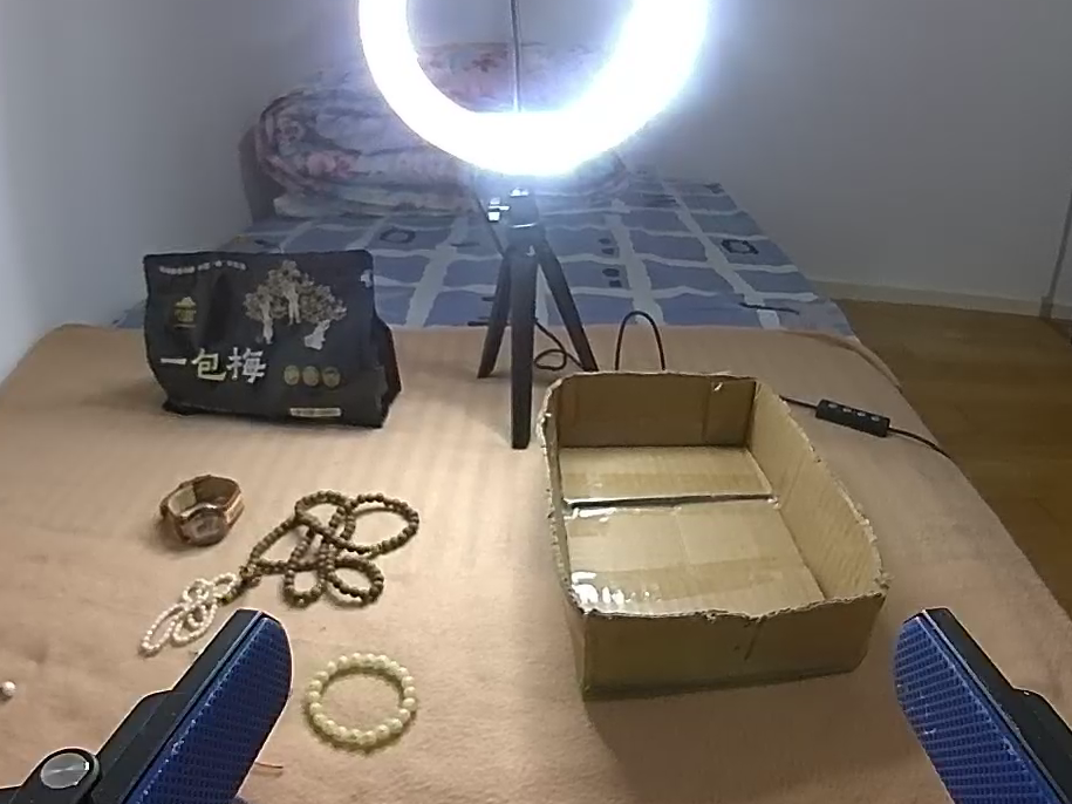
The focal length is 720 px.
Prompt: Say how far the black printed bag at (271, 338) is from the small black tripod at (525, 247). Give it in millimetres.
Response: 230 millimetres.

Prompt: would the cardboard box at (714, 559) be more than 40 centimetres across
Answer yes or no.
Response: No.

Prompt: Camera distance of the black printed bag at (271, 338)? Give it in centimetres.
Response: 57.0 centimetres.

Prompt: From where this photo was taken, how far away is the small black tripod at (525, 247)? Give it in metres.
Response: 0.573 metres.

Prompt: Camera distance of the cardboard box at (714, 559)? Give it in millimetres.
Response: 449 millimetres.

